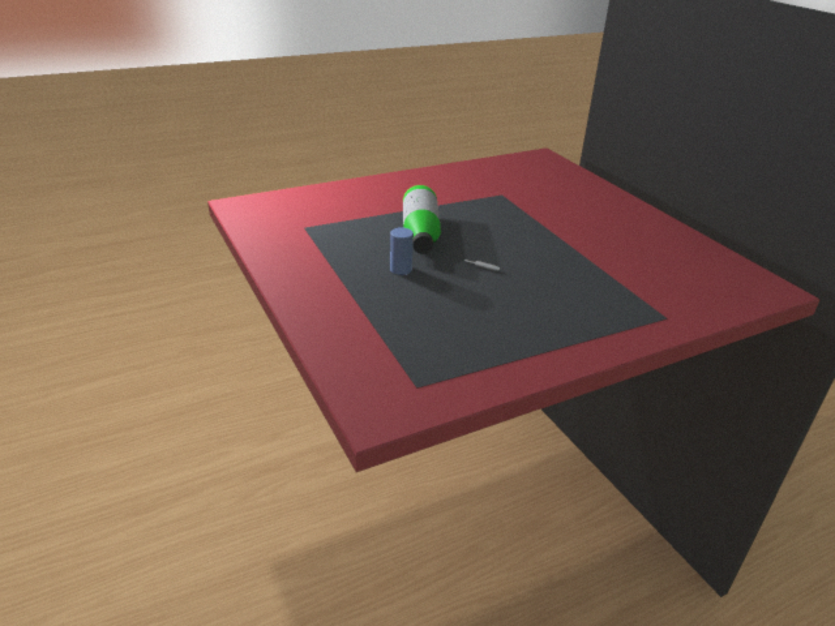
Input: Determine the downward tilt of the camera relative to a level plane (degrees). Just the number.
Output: 34
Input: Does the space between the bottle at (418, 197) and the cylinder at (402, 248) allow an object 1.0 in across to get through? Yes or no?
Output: No
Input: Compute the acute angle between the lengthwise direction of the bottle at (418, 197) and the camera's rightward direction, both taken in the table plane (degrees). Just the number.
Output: 89
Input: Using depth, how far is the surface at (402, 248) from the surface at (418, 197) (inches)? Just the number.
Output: 5.8
